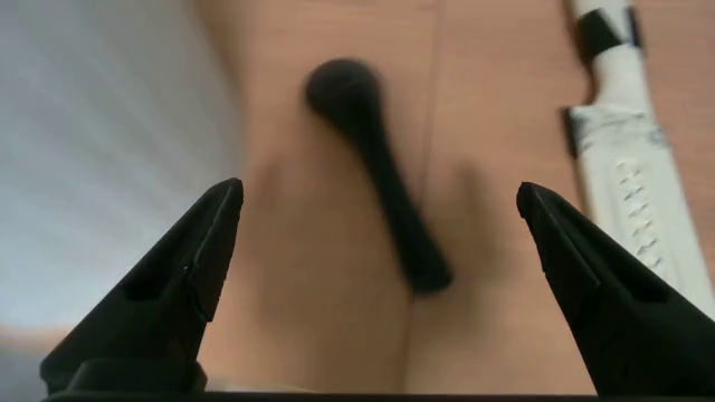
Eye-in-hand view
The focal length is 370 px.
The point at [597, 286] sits 8 cm from the camera.
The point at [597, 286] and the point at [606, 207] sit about 16 cm from each other.
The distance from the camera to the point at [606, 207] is 21 cm.
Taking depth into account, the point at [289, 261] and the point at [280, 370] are 6 cm apart.
